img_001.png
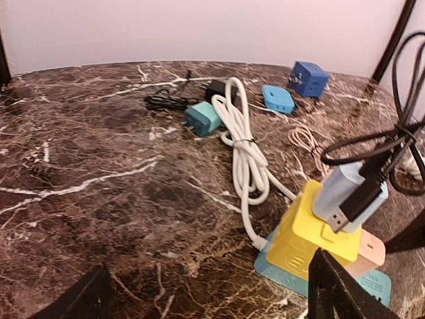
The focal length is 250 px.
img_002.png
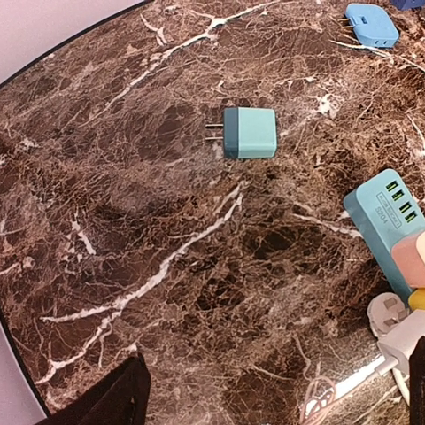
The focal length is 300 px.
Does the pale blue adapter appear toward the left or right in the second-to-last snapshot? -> right
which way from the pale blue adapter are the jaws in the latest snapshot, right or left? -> left
